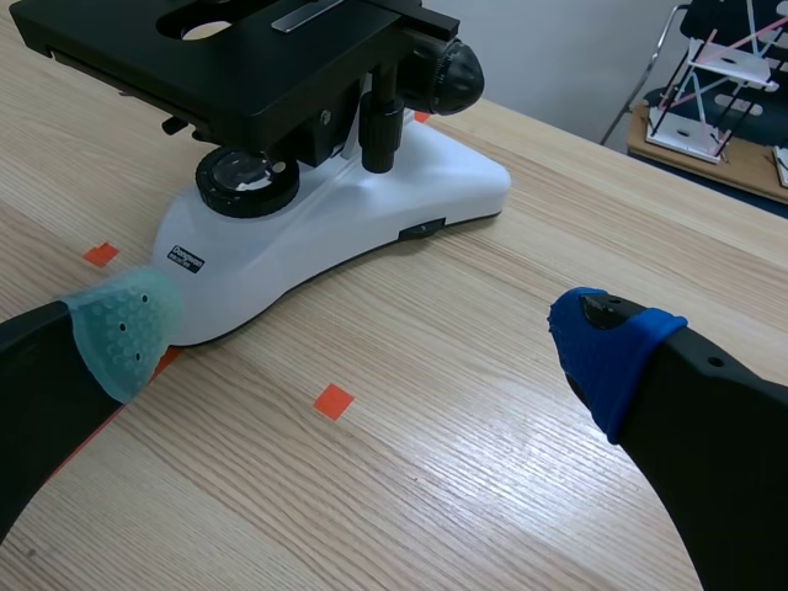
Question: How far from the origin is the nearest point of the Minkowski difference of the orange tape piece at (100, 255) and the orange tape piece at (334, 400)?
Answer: 19.6 centimeters

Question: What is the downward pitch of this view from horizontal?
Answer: 54°

